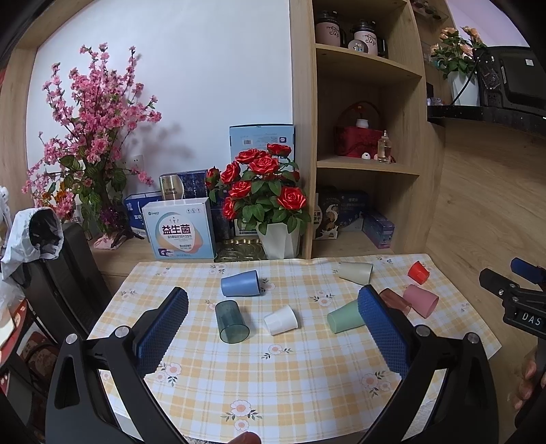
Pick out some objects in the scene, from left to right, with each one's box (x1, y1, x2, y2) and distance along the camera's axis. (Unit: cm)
- light blue box: [142, 197, 216, 259], 74.8 cm
- red rose plant: [205, 144, 311, 235], 55.6 cm
- dark green transparent cup: [215, 300, 250, 344], 41.2 cm
- blue cup: [221, 270, 260, 297], 55.4 cm
- light blue box: [229, 124, 295, 161], 81.1 cm
- white cup: [264, 305, 298, 335], 44.3 cm
- light green cup: [327, 300, 365, 334], 43.5 cm
- beige cup: [337, 262, 373, 285], 59.1 cm
- glass perfume bottle: [377, 130, 391, 163], 64.6 cm
- pink cup: [403, 284, 439, 318], 43.9 cm
- red cup: [407, 261, 430, 285], 57.7 cm

